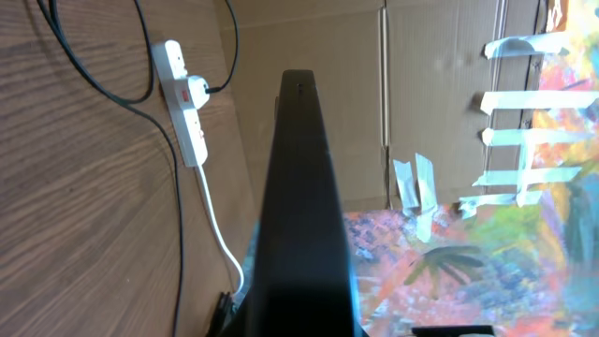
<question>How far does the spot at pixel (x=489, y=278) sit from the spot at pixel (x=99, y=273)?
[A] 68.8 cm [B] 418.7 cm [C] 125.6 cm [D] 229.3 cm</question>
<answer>[C] 125.6 cm</answer>
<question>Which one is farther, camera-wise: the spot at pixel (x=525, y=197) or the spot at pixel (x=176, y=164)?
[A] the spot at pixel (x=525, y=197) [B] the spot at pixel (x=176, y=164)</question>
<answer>[A] the spot at pixel (x=525, y=197)</answer>
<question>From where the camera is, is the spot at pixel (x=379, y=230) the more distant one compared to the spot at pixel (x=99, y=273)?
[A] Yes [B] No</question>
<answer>[A] Yes</answer>
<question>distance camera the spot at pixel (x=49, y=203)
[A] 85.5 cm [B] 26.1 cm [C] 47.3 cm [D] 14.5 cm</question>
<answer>[B] 26.1 cm</answer>
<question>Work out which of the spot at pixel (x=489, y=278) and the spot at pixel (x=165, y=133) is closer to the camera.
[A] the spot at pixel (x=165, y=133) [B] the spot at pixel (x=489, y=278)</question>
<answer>[A] the spot at pixel (x=165, y=133)</answer>
